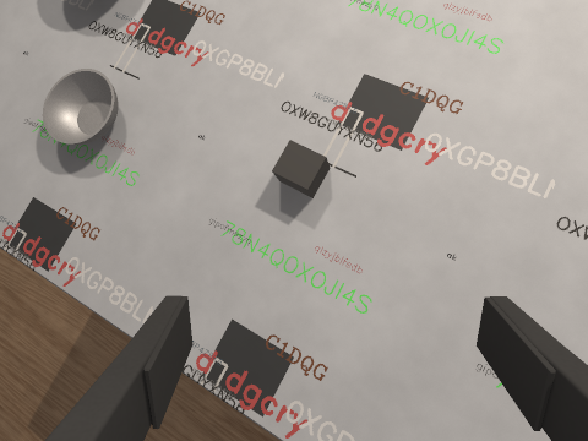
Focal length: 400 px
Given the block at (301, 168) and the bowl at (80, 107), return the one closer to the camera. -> The block
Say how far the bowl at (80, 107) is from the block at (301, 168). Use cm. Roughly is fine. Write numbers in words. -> Twenty-nine centimetres
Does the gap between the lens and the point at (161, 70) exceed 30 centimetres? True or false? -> True
